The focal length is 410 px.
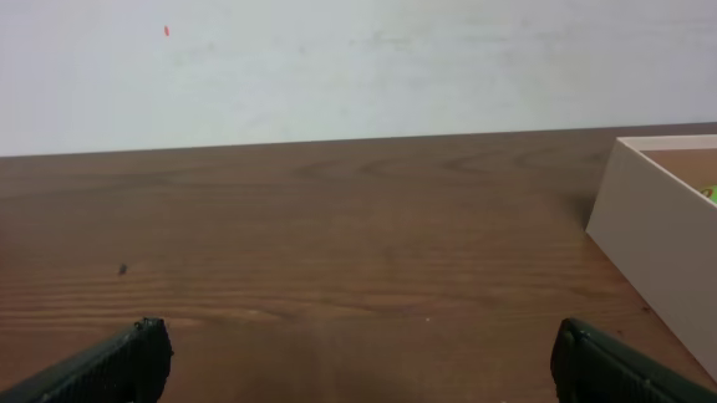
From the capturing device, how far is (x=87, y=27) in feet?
1.707

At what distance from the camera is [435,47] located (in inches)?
21.95

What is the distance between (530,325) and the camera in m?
0.312

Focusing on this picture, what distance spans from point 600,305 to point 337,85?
42.0cm

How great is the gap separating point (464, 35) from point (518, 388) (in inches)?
17.84

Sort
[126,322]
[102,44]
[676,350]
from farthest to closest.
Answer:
[102,44], [126,322], [676,350]

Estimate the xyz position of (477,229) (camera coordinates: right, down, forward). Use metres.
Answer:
(0.122, 0.029, 0.419)

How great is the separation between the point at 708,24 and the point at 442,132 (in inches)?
15.46

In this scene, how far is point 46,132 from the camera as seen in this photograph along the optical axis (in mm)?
589

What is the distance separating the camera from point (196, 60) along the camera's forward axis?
1.800ft

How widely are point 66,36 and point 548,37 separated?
652mm

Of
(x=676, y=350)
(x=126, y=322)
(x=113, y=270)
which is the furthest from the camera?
(x=113, y=270)

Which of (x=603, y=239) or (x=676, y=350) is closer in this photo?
(x=676, y=350)

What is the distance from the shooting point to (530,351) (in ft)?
0.960

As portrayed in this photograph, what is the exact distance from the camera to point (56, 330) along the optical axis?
0.318 metres

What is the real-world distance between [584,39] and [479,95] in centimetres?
15.8

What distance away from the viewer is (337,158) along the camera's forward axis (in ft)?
1.856

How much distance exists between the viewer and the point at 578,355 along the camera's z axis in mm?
85

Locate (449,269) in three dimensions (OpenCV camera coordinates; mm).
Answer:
(83, 62, 370)

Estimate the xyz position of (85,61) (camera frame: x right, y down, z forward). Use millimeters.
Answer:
(-373, -191, 541)

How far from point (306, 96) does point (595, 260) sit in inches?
16.40

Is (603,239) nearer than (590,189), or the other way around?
(603,239)
